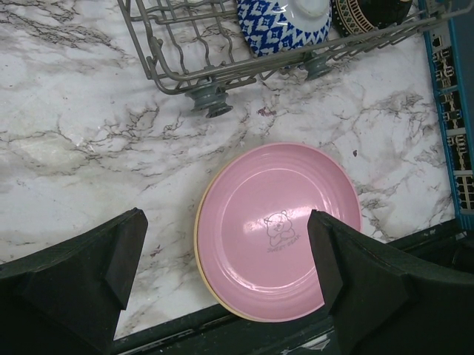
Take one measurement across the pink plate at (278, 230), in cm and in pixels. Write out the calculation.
Physical span ≈ 19.9 cm
Edges: (233, 312), (312, 149)
Span in the image = √((312 - 233)² + (312 - 149)²) = 181 px
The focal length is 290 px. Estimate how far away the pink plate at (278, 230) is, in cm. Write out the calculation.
Depth = focal length × physical span / span in the image = 290 × 19.9 / 181 = 31.9 cm
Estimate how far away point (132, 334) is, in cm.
29.4
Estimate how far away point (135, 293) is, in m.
0.295
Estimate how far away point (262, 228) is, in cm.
33.5
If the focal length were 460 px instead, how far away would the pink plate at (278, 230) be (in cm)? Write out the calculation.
Depth = focal length × physical span / span in the image = 460 × 19.9 / 181 = 50.6 cm
